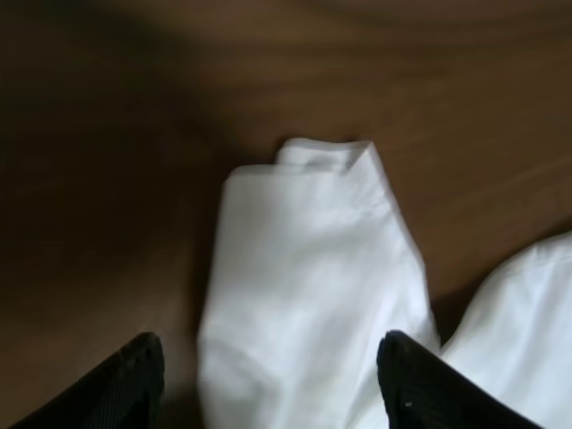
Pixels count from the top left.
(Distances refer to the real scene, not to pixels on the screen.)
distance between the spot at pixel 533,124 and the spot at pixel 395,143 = 9.6 cm.
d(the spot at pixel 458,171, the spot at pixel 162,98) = 14.5 cm.
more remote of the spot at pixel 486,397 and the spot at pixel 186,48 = The spot at pixel 186,48.
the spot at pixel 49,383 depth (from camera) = 12.5 cm.
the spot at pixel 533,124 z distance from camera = 22.1 cm.
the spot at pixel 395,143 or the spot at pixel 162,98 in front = The spot at pixel 162,98.
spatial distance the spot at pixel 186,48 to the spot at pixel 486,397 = 14.7 cm.
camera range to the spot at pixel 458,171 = 19.8 cm.
